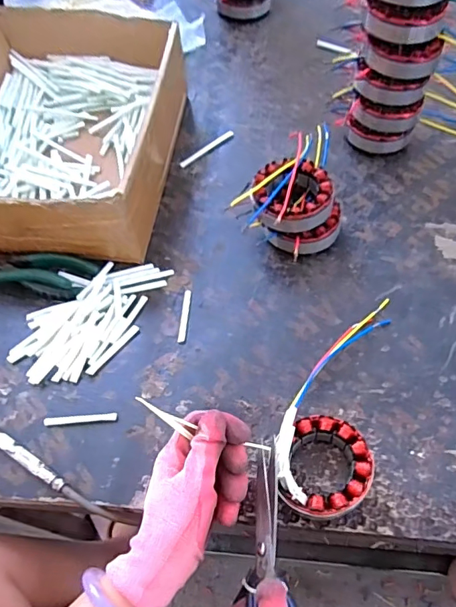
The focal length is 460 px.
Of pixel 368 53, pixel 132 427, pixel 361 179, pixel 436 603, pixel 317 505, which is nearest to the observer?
pixel 317 505

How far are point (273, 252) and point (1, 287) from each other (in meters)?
0.29

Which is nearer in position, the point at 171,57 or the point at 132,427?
the point at 132,427

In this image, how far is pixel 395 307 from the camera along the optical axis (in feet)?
1.59

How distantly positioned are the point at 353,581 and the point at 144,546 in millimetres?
660

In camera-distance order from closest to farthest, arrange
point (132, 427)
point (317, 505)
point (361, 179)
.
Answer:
point (317, 505), point (132, 427), point (361, 179)

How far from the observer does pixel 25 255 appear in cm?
55.3

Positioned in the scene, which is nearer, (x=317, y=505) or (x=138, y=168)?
(x=317, y=505)

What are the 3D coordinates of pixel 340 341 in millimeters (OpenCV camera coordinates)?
(115, 42, 456)

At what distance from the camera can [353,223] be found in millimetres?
561

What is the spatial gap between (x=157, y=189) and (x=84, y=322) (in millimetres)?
189

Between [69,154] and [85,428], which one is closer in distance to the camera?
[85,428]

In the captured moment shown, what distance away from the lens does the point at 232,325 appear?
49.0 centimetres

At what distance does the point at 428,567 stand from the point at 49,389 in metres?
0.62

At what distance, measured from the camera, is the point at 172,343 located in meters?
0.48

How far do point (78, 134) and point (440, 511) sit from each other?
614 mm

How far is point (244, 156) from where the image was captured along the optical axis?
0.65 meters

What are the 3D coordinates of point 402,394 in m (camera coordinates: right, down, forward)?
(0.169, 0.090, 0.421)

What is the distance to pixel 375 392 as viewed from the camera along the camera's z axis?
427 millimetres

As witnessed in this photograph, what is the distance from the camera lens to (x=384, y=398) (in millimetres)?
422

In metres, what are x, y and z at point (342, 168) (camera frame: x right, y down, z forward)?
(0.150, -0.163, 0.619)

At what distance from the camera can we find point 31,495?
1.320 feet

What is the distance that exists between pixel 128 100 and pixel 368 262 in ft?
1.24
